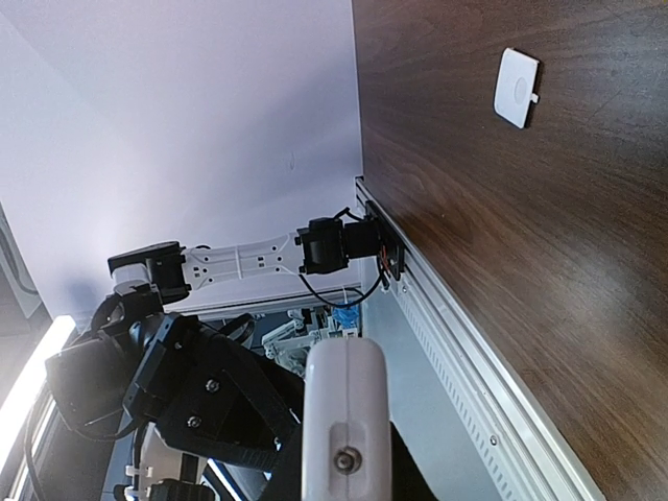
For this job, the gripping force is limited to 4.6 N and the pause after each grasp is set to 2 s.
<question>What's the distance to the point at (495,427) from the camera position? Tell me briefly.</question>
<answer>28.3 cm, roughly.</answer>
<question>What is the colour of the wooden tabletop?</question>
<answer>The wooden tabletop is dark brown.</answer>
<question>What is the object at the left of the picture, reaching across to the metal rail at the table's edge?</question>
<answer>A jointed robotic arm</answer>
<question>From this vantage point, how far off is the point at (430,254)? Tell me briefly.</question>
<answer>41.9 cm or so.</answer>
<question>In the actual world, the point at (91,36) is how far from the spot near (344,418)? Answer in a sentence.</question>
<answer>They're about 84.8 cm apart.</answer>
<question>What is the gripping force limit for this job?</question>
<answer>4.6 N</answer>
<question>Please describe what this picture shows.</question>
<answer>The picture shows a sideways view of a workspace with a small flat white item lying on a wood-grain surface, a black and white robotic arm mounted at its edge, and part of a pale gripper in the foreground.</answer>
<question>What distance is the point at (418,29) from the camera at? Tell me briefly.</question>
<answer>Roughly 33.0 cm.</answer>
